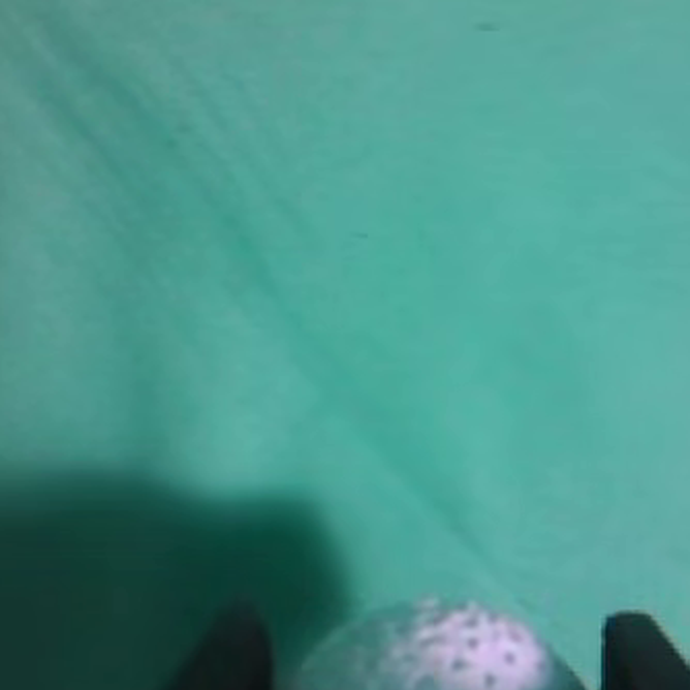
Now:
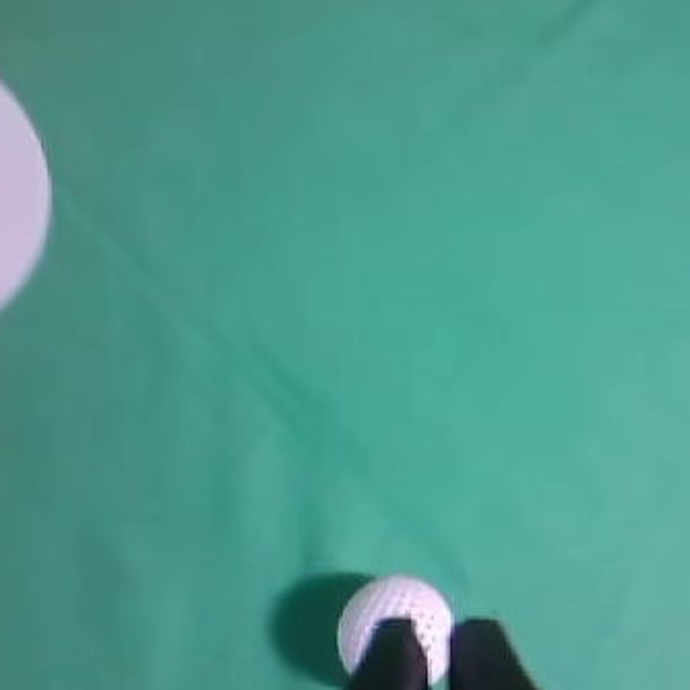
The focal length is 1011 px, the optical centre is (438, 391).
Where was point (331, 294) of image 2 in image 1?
out of view
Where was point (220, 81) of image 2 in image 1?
out of view
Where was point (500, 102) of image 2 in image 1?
out of view
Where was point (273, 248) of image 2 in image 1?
out of view
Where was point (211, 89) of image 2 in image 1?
out of view
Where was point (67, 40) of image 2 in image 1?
out of view
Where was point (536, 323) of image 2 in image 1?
out of view
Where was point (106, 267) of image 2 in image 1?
out of view
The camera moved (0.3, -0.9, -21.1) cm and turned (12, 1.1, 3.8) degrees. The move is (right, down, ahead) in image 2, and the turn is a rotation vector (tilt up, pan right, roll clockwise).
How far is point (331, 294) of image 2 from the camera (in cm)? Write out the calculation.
Match in image 1: out of view, so can't triangulate
Estimated depth ≈ 41.3 cm
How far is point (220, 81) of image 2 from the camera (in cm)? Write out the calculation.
Match in image 1: out of view, so can't triangulate
Estimated depth ≈ 43.6 cm
